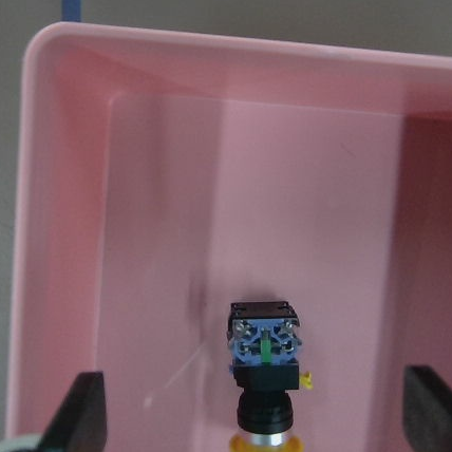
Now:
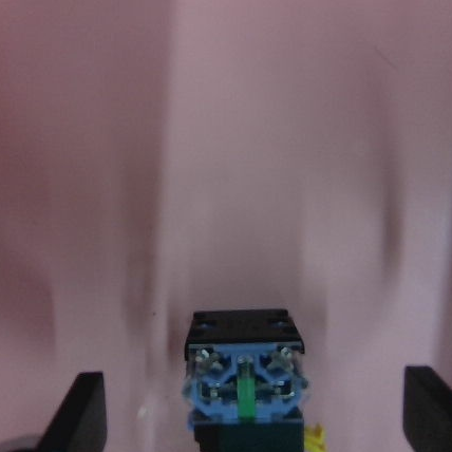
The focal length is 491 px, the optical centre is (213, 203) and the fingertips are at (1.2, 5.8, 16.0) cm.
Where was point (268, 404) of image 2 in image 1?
[278, 354]
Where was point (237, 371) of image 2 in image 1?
[260, 335]
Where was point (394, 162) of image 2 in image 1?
[353, 213]
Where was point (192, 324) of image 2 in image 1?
[231, 310]
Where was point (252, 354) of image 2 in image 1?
[269, 325]
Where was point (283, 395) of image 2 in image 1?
[287, 349]
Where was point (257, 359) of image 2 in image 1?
[272, 328]
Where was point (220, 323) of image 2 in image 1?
[248, 308]
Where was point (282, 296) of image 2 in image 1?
[284, 295]
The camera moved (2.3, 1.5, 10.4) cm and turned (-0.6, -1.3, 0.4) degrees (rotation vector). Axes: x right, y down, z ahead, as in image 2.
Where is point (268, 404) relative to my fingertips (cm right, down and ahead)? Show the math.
Match in image 1: (278, 354)
Lens distortion: small
Without the rotation = (278, 354) rotated by (0.6, 1.3, -0.4) degrees = (290, 348)
Disparity in y = 348 − 404 = -56 px
Pixels from centre = 348 − 203 = 145 px
Depth = (focal length × move down − pixels from centre × move ahead) ÷ disparity = (491 × 1.5 − 145 × 10.4) ÷ (-56) = (736.5 − 1508) ÷ (-56) = -771.5 ÷ (-56) = 13.8 cm
Right of the camera = (x − centre x) × depth ÷ focal length = (268 − 213) × 13.8 ÷ 491 = 1.5 cm
Down from the camera = (y − centre y) × depth ÷ focal length = (404 − 203) × 13.8 ÷ 491 = 5.6 cm
Offset = (right, down, depth) − fingertips = (1.5, 5.6, 13.8) − (1.2, 5.8, 16.0) = (0.3, -0.2, -2.2) cm
Between the fingers? yes
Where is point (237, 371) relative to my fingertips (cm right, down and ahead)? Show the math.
Match in image 1: (260, 335)
Lens distortion: small
Without the rotation = (260, 335) rotated by (0.6, 1.3, -0.4) degrees = (272, 329)
Disparity in y = 329 − 371 = -42 px
Pixels from centre = 329 − 203 = 126 px
Depth = (focal length × move down − pixels from centre × move ahead) ÷ disparity = (491 × 1.5 − 126 × 10.4) ÷ (-42) = (736.5 − 1310.4) ÷ (-42) = -573.9 ÷ (-42) = 13.7 cm
Right of the camera = (x − centre x) × depth ÷ focal length = (237 − 213) × 13.7 ÷ 491 = 0.7 cm
Down from the camera = (y − centre y) × depth ÷ focal length = (371 − 203) × 13.7 ÷ 491 = 4.7 cm
Offset = (right, down, depth) − fingertips = (0.7, 4.7, 13.7) − (1.2, 5.8, 16.0) = (-0.5, -1.1, -2.3) cm
Between the fingers? maybe
